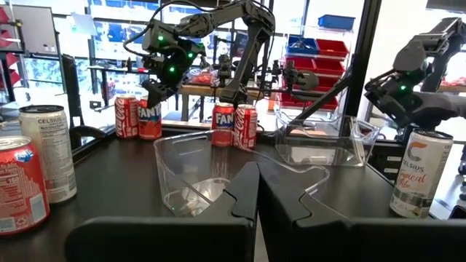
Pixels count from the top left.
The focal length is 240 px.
the silver can at [42, 118] approach depth from the fingertips: 9 in
left or right from the gripper to the silver can at [42, 118]: left
